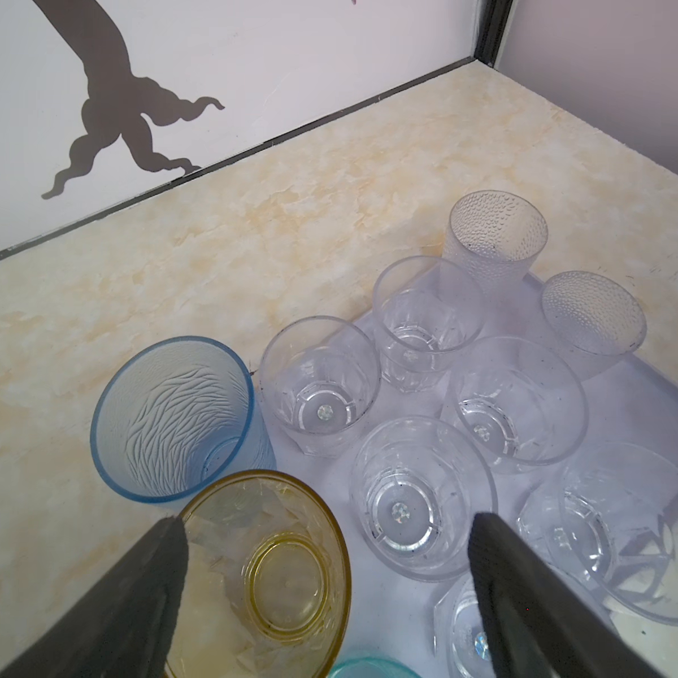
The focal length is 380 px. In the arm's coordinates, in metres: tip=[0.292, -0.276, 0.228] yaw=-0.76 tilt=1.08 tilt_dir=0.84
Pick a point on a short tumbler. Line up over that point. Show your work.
Short tumbler: at (179, 431)
Going straight down, the gripper lands at: (332, 567)
Offset right in the picture ≈ -0.109 m
Offset up in the picture ≈ 0.084 m
Picture right, in the arm's axes = (cos(yaw), sin(yaw)) = (cos(-0.76), sin(-0.76)) = (0.725, -0.689)
Picture up, in the arm's axes = (-sin(yaw), cos(yaw)) = (0.689, 0.725)
Move = offset right × picture right + offset up × picture up = -0.109 × (0.725, -0.689) + 0.084 × (0.689, 0.725) = (-0.021, 0.136) m
Goal = tip + move = (0.292, -0.276) + (-0.021, 0.136) = (0.271, -0.140) m
Length of the move = √((-0.021)² + 0.136²) = 0.138 m
Lined up to begin with (within 0.02 m)? 0.138 ≥ 0.02, so no
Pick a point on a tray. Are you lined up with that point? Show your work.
Tray: at (639, 408)
Going straight down, the gripper lands at: (332, 567)
Offset right in the picture ≈ 0.262 m
Offset up in the picture ≈ 0.114 m
Picture right, in the arm's axes = (cos(yaw), sin(yaw)) = (cos(-0.76), sin(-0.76)) = (0.725, -0.689)
Picture up, in the arm's axes = (-sin(yaw), cos(yaw)) = (0.689, 0.725)
Move = offset right × picture right + offset up × picture up = 0.262 × (0.725, -0.689) + 0.114 × (0.689, 0.725) = (0.268, -0.098) m
Goal = tip + move = (0.292, -0.276) + (0.268, -0.098) = (0.560, -0.374) m
Length of the move = √(0.268² + (-0.098)²) = 0.285 m
Lined up (within 0.02 m)? 0.285 ≥ 0.02, so no
